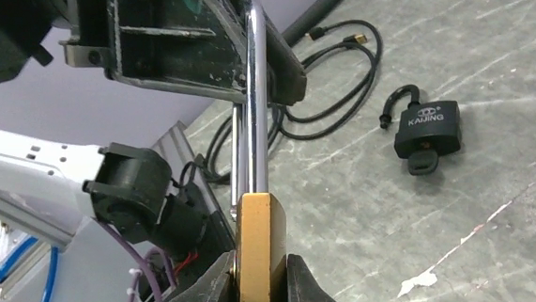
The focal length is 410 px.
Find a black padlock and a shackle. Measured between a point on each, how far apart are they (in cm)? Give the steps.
Black padlock: pixel (428, 128), depth ≈ 36.6 cm
Shackle: pixel (255, 100), depth ≈ 13.7 cm
Difference in the image plane ≈ 14.8 cm
Depth difference = 36.6 - 13.7 = 22.9 cm
Total distance = √(difference in the image plane² + depth difference²) = √(14.8² + 22.9²) = 27.3 cm
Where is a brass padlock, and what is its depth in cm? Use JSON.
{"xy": [260, 227], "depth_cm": 11.5}
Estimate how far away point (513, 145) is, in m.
0.341
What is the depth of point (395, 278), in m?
0.341
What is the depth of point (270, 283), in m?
0.110
